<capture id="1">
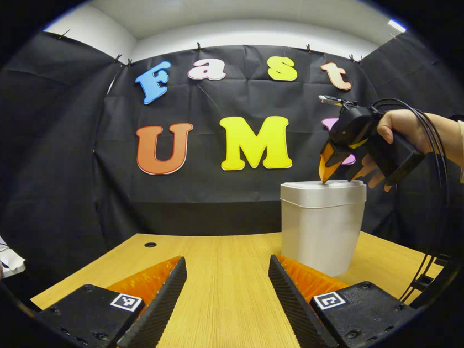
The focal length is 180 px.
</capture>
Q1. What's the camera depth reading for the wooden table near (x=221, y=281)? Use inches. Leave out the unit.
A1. 14.0

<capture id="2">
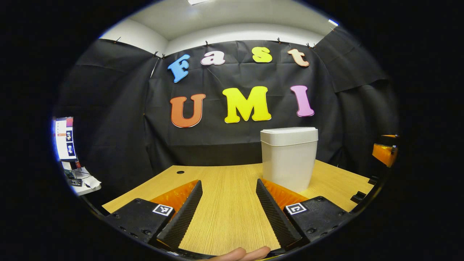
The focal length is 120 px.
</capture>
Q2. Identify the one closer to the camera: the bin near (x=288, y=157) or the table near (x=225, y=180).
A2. bin

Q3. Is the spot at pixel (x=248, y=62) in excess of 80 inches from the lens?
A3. No.

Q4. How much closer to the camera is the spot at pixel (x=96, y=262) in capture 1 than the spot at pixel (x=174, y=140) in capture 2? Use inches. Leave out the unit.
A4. 17.2

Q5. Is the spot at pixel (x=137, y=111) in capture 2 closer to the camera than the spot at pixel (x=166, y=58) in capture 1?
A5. Yes.

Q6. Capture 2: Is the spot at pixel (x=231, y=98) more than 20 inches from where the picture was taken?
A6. Yes.

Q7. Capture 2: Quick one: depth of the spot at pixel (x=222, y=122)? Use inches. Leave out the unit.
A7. 31.8

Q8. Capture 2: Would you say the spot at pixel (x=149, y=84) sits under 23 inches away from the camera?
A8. No.

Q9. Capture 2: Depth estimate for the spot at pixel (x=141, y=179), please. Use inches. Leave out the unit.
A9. 26.1

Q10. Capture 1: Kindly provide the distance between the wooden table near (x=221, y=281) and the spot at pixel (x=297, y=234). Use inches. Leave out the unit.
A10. 8.9

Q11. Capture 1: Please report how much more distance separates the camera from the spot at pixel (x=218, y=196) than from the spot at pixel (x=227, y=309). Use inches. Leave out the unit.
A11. 21.2

